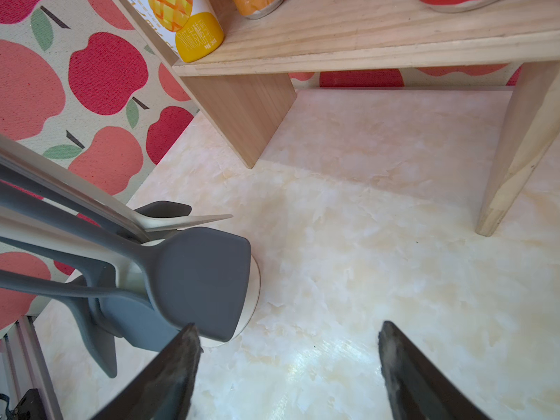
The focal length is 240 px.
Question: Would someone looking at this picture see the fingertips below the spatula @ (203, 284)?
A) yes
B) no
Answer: A) yes

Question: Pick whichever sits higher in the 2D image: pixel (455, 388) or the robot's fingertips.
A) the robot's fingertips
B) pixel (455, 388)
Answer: A) the robot's fingertips

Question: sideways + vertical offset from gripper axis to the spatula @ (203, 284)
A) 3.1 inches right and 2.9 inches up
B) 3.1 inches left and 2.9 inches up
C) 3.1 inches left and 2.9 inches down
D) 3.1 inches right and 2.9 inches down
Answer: C) 3.1 inches left and 2.9 inches down

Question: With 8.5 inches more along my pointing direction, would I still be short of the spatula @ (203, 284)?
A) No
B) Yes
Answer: A) No

